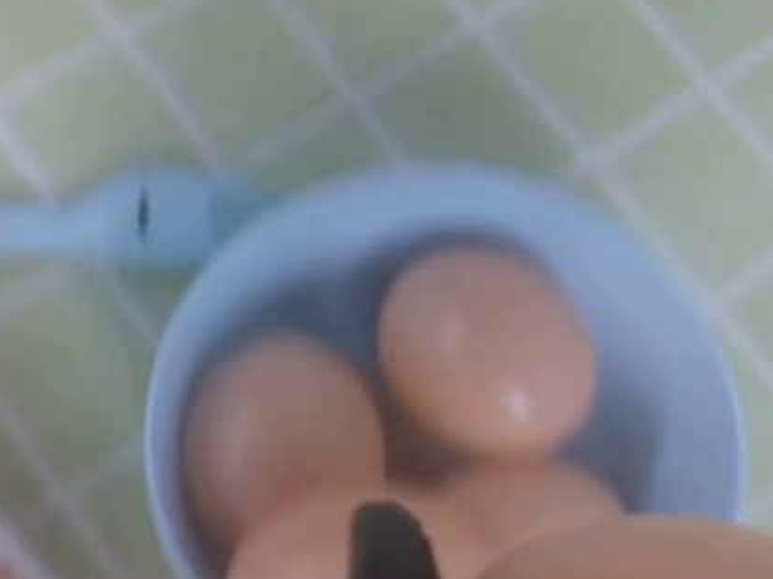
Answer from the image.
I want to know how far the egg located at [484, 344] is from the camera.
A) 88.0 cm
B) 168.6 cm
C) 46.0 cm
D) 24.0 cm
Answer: D
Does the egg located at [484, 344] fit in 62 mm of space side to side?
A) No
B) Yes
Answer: B
